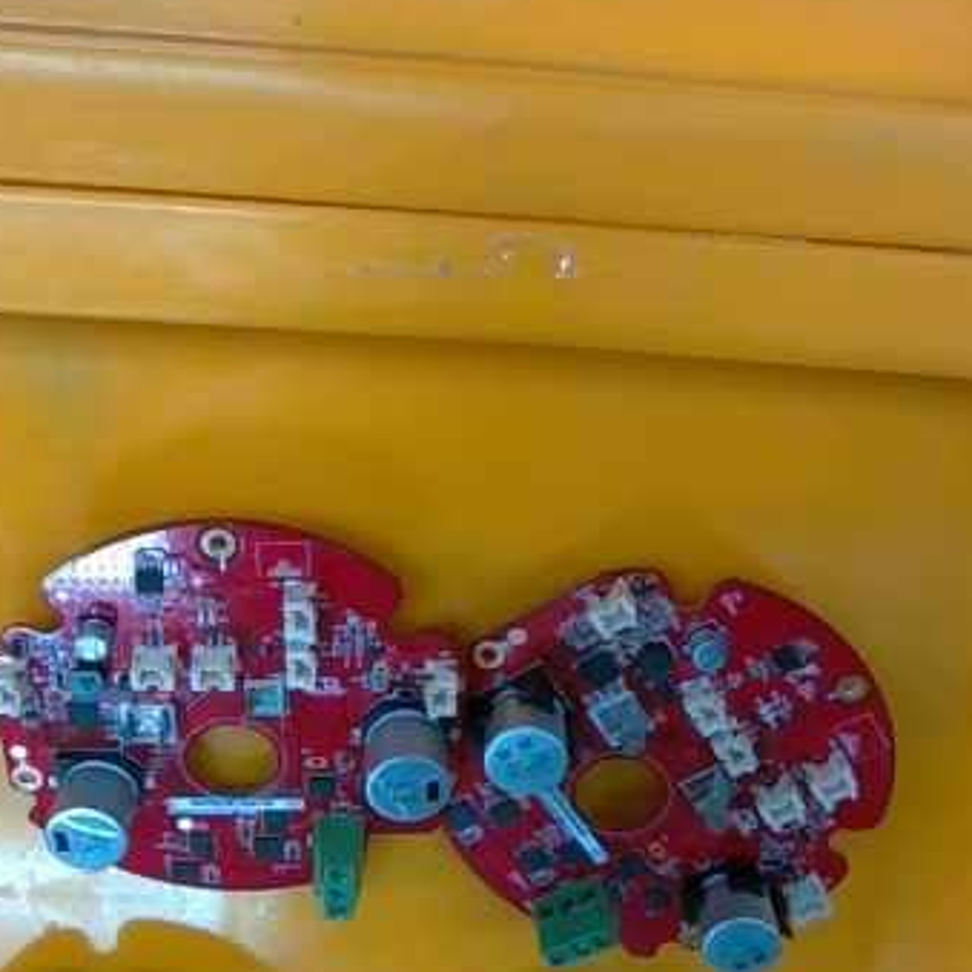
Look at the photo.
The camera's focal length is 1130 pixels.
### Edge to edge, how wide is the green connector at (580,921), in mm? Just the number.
17

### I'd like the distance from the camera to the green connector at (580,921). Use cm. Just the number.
23.7

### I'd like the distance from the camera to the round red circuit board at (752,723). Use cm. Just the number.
22.2

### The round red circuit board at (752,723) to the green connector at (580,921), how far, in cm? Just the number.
5.5

